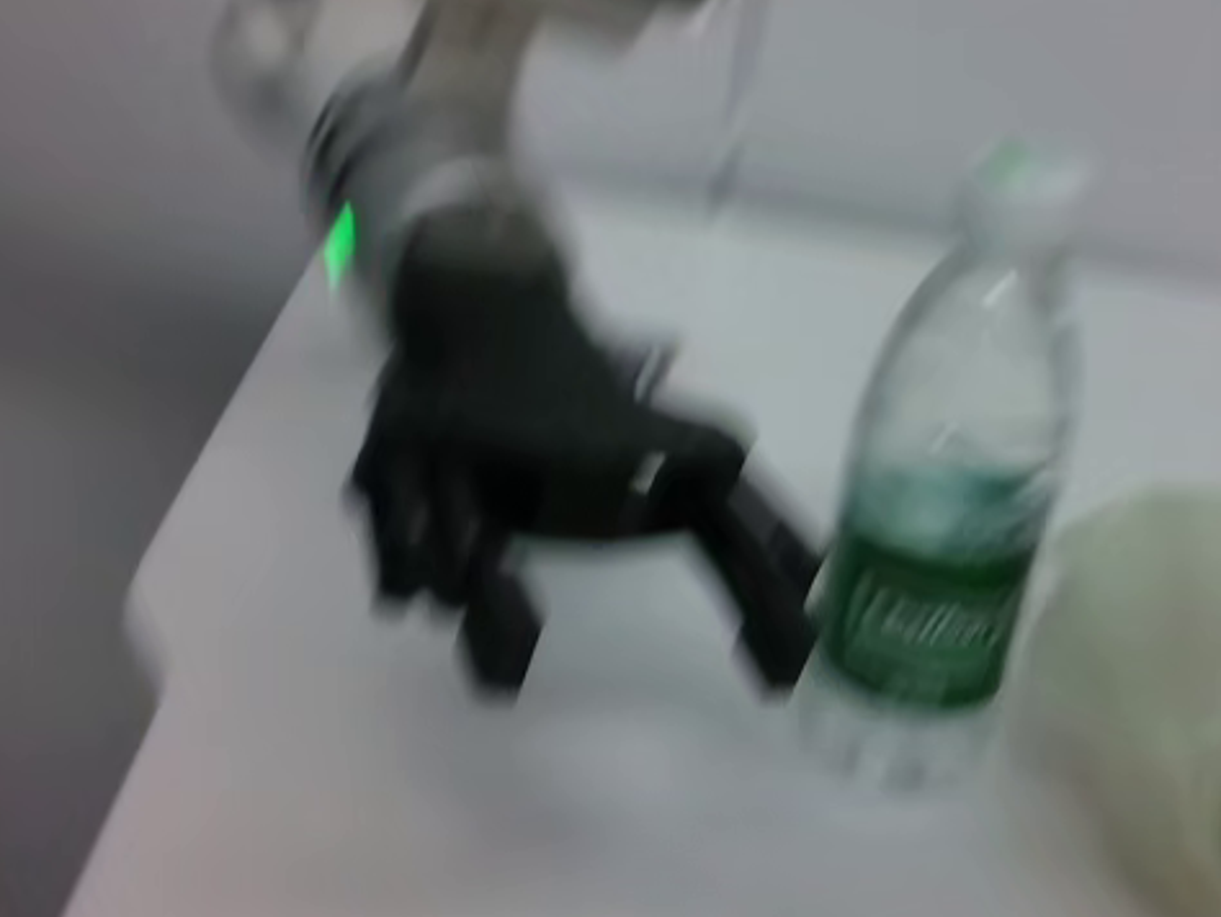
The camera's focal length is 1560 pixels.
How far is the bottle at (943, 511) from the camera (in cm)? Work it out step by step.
Physical size ≈ 18.4 cm
Endpoints: (875, 782), (1034, 158)
Apparent size = √((1034 − 875)² + (782 − 158)²) = 644 px
Distance = focal length × physical size / apparent size = 1560 × 18.4 / 644 = 44.6 cm
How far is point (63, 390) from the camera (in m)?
0.905
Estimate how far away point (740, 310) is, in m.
0.745
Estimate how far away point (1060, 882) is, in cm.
43.3
